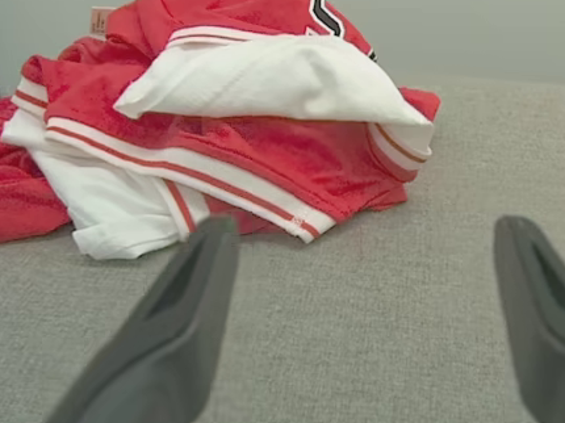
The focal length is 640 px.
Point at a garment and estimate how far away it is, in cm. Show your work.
Location: (227, 108)
Edges: (51, 185), (374, 54)
Span in the image = √((374 − 51)² + (185 − 54)²) = 349 px
Real span ≈ 16.8 cm
Depth = focal length × real span ÷ span in the image = 640 × 16.8 ÷ 349 = 30.8 cm
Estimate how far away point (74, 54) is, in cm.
40.4
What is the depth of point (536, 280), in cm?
9.0
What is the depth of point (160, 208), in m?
0.304
